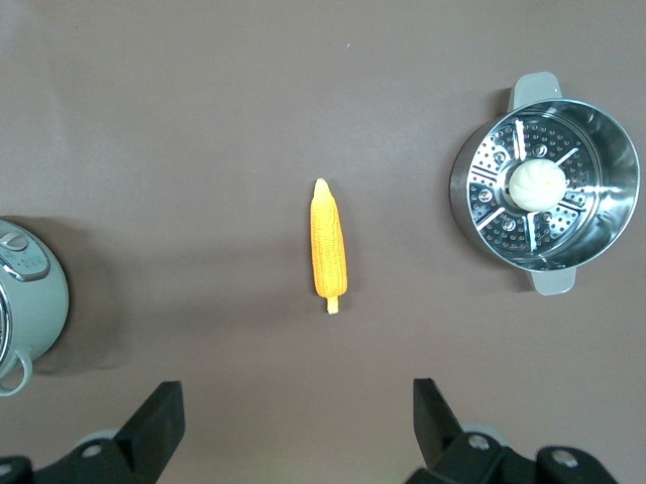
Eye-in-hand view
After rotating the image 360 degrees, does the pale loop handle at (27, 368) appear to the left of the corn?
Yes.
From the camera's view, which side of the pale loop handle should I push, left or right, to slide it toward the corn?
Left.
